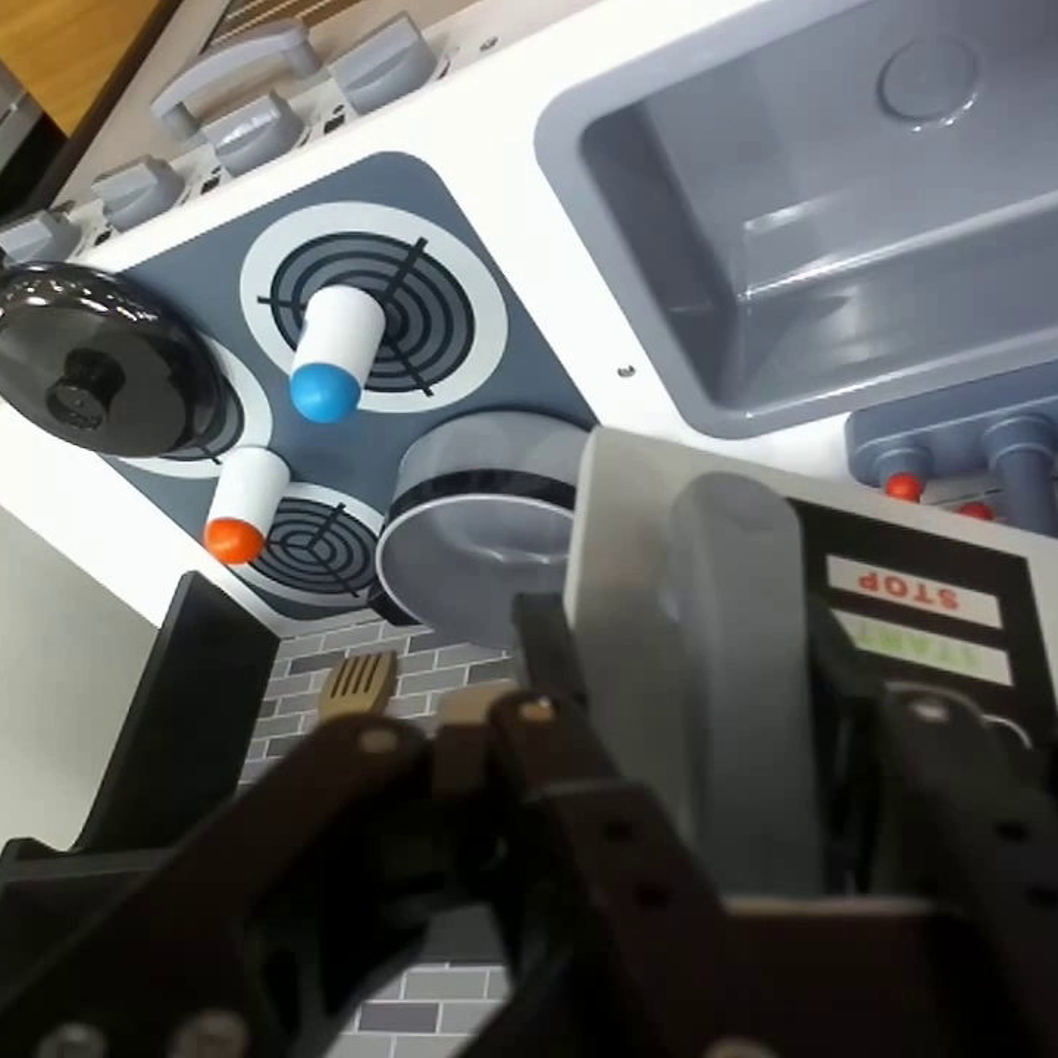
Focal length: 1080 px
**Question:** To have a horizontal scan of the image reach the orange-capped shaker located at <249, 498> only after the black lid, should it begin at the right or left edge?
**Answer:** left

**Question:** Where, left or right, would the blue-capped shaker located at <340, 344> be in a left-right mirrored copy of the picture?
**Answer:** right

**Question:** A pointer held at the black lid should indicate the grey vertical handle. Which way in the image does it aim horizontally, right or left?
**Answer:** right

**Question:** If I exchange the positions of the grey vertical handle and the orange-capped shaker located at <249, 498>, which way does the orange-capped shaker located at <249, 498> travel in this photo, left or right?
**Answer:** right

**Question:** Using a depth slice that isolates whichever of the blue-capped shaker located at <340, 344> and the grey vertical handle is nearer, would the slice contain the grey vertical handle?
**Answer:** yes

